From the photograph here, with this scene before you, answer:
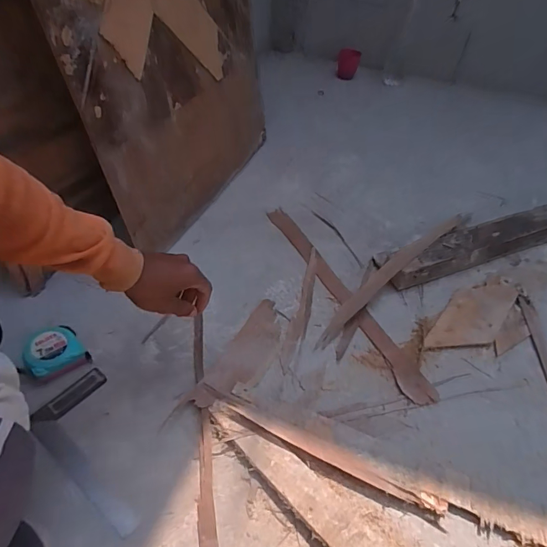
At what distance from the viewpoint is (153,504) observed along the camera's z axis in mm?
523

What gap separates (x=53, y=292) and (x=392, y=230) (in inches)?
27.68

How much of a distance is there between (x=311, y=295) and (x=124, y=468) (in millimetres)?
425

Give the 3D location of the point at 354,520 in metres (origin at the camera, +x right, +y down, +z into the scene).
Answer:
(0.101, 0.310, 0.512)

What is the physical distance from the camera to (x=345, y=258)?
33.43 inches

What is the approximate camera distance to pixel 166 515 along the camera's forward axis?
1.698 feet

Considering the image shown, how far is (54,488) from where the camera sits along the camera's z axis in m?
0.521

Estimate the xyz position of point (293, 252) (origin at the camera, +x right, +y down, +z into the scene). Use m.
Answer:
(0.042, -0.044, 0.867)

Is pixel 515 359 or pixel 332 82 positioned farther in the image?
pixel 332 82

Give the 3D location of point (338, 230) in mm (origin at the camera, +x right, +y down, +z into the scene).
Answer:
(146, -96, 918)

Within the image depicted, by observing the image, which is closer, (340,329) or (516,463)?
(516,463)

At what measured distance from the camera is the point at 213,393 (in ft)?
2.026

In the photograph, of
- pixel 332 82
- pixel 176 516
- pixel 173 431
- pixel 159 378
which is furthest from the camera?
pixel 332 82

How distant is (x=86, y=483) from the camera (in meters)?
0.530

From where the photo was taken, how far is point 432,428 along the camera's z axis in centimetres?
62.1

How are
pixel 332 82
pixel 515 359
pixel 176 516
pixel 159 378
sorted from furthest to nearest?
pixel 332 82 → pixel 515 359 → pixel 159 378 → pixel 176 516

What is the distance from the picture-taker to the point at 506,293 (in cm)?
80.4

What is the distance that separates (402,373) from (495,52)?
1.355m

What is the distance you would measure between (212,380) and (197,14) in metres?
0.681

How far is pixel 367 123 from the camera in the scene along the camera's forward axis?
131.6cm

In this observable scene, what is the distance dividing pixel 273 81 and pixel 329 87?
0.223 meters

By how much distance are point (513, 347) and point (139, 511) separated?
25.63 inches

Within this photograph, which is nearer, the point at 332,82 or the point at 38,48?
the point at 38,48
